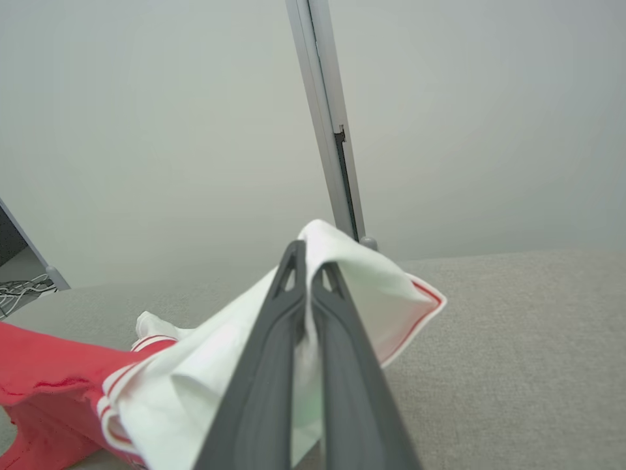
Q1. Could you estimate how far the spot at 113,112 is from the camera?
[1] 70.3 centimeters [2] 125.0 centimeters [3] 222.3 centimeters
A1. 1

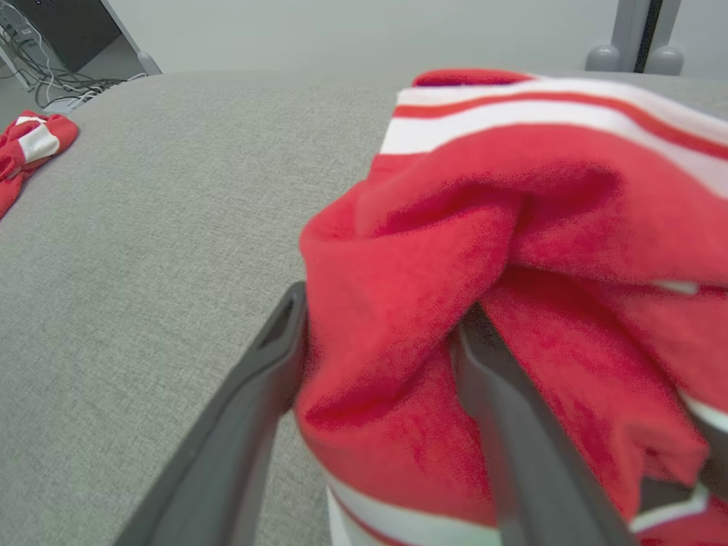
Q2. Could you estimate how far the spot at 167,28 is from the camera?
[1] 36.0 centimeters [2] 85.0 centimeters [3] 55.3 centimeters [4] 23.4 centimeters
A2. 2

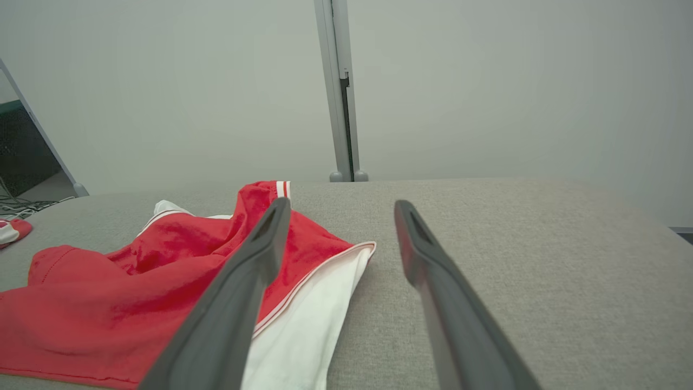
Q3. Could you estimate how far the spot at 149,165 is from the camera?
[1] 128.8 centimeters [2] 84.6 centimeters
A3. 2

